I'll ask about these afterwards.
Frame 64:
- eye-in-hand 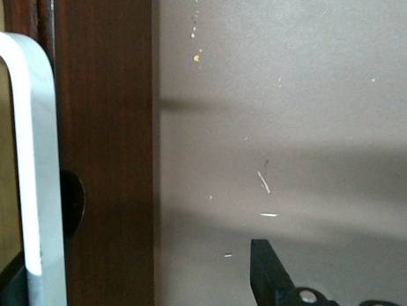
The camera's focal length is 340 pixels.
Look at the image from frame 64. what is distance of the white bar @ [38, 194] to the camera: ~118 mm
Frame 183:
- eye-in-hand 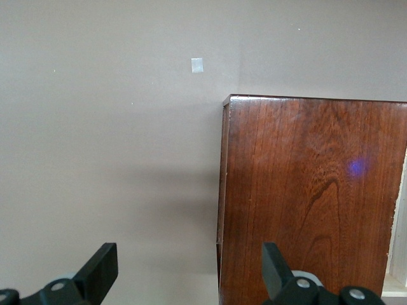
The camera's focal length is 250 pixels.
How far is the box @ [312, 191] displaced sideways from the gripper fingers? 166 mm right
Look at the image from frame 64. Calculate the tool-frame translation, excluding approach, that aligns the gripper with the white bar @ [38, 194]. 36 mm left, 40 mm up
